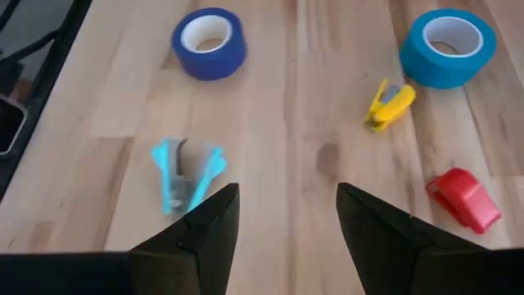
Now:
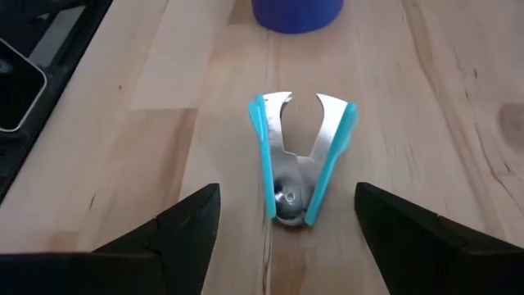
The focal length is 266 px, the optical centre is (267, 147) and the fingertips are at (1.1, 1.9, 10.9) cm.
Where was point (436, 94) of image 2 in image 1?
[287, 135]
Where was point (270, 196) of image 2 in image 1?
[167, 202]
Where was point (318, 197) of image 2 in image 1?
[192, 204]
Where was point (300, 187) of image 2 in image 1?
[184, 197]
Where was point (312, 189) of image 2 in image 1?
[190, 199]
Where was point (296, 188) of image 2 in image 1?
[182, 197]
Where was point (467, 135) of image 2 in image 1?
[297, 165]
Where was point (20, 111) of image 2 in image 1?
[9, 138]
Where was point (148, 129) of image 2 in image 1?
[100, 152]
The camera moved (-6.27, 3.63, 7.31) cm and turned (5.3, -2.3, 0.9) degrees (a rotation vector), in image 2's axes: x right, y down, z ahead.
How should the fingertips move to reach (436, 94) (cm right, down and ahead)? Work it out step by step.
Same point in image 1: (287, 135)
Lens distortion: small
Without the rotation = (287, 135) rotated by (-5.3, 2.3, -0.9) degrees = (298, 159)
Parallax in x = 298 - 436 = -138 px
Pixels from centre = 298 - 267 = 31 px
Depth = (focal length * move right - pixels from centre * move ahead) / parallax = (266 * (-6.27) - 31 * 7.31) / (-138) = (-1667.82 - 226.61) / (-138) = -1894.43 / (-138) = 13.7 cm
Right of the camera = (x - centre x) * depth / focal length = (436 - 267) * 13.7 / 266 = 8.7 cm
Down from the camera = (y - centre y) * depth / focal length = (94 - 147) * 13.7 / 266 = -2.7 cm
Offset = (right, down, depth) - fingertips = (8.7, -2.7, 13.7) - (1.1, 1.9, 10.9) = (7.6, -4.6, 2.8) cm
Between the fingers? no
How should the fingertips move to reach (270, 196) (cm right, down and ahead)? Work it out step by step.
Same point in image 1: (167, 202)
Lens distortion: small
Without the rotation = (167, 202) rotated by (-5.3, 2.3, -0.9) degrees = (178, 229)
Parallax in x = 178 - 270 = -92 px
Pixels from centre = 178 - 267 = -89 px
Depth = (focal length * move right - pixels from centre * move ahead) / parallax = (266 * (-6.27) - (-89) * 7.31) / (-92) = (-1667.82 - (-650.59)) / (-92) = -1017.23 / (-92) = 11.1 cm
Right of the camera = (x - centre x) * depth / focal length = (270 - 267) * 11.1 / 266 = 0.1 cm
Down from the camera = (y - centre y) * depth / focal length = (196 - 147) * 11.1 / 266 = 2.0 cm
Offset = (right, down, depth) - fingertips = (0.1, 2.0, 11.1) - (1.1, 1.9, 10.9) = (-1.0, 0.1, 0.2) cm
Between the fingers? yes
